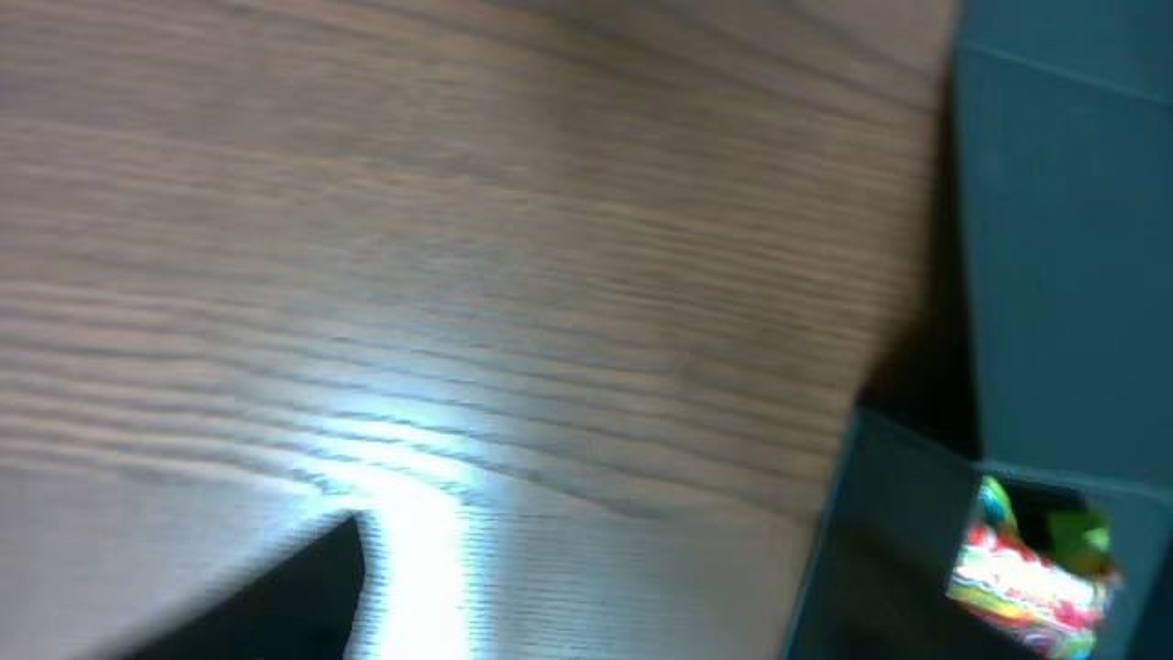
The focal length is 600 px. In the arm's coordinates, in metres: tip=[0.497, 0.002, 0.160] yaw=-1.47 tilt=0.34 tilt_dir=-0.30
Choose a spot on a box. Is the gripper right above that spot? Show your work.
Box: pixel (1049, 418)
Where the gripper would land: (535, 353)
Gap right in the image ≈ 0.178 m
Gap up in the image ≈ -0.012 m
Image right, in the arm's axes = (cos(yaw), sin(yaw)) = (cos(-1.47), sin(-1.47)) = (0.101, -0.995)
Image up, in the arm's axes = (-sin(yaw), cos(yaw)) = (0.995, 0.101)
Move = gap right × image right + gap up × image up = 0.178 × (0.101, -0.995) + (-0.012) × (0.995, 0.101) = (0.006, -0.178) m
New position = tip + move = (0.497, 0.002) + (0.006, -0.178) = (0.503, -0.176) m
Length of the move = √(0.006² + (-0.178)²) = 0.178 m
Lined up (within 0.02 m)? 0.178 ≥ 0.02, so no
